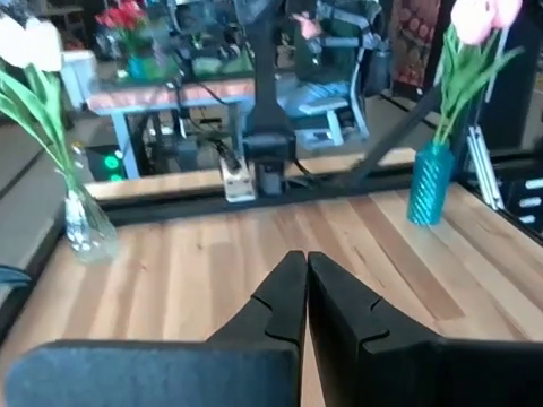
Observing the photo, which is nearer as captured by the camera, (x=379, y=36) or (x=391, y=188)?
(x=391, y=188)

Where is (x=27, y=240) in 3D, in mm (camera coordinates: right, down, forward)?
(-1475, 223, 2211)

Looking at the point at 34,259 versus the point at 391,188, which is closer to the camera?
the point at 34,259

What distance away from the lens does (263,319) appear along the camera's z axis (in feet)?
0.211

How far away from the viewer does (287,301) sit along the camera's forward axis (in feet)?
0.235

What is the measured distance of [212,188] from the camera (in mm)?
708

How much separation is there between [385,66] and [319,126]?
0.478 meters

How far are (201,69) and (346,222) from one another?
1344 mm

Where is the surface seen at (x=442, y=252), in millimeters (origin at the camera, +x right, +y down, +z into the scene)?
(251, 72, 531)

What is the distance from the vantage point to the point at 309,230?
0.601 m

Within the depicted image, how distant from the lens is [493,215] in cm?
60.7

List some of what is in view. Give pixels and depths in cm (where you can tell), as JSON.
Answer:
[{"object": "clear vase", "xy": [87, 224]}, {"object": "teal vase", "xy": [431, 187], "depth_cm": 56.2}]

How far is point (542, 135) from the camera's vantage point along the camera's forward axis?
76.8 cm

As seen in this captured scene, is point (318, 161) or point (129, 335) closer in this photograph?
point (129, 335)

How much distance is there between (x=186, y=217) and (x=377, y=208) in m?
0.338

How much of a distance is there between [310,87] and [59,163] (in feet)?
5.221

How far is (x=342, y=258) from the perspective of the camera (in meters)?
0.533

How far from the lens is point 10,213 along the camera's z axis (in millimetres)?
2522
